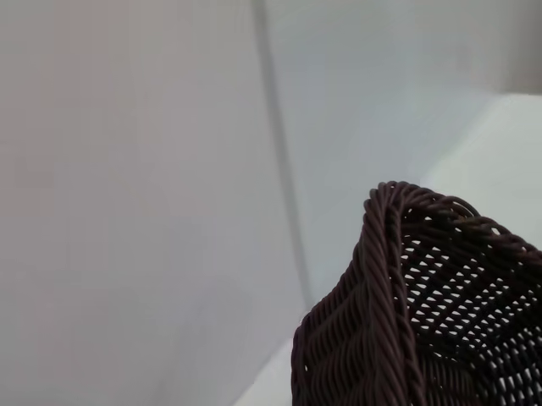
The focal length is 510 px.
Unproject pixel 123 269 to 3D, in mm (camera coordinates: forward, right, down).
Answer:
(368, -101, 46)

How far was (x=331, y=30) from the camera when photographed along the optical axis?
44.5 centimetres

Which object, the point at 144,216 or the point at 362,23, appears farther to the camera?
the point at 362,23

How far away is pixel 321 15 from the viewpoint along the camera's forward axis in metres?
0.429

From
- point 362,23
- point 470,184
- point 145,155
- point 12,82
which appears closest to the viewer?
point 12,82

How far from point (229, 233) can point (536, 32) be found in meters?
0.698

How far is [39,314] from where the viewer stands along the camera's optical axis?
33.2cm

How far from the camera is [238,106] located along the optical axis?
0.397 meters

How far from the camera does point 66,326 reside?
0.351 metres

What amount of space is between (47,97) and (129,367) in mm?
223

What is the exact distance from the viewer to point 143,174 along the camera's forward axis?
1.161ft

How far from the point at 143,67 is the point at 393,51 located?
11.69 inches

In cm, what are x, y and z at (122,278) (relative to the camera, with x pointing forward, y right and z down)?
(37.1, -10.2, 5.3)

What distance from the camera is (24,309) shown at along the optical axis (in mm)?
324

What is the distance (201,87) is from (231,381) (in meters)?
0.309

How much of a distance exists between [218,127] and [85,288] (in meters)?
0.148

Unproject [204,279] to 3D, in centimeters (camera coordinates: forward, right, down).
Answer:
(43.8, -5.2, 6.3)

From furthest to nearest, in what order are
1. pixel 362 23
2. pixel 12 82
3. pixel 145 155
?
pixel 362 23 → pixel 145 155 → pixel 12 82

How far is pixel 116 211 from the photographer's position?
0.348 meters

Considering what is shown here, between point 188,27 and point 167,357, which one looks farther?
point 167,357

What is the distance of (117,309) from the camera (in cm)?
37.8

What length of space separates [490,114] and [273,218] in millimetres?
546
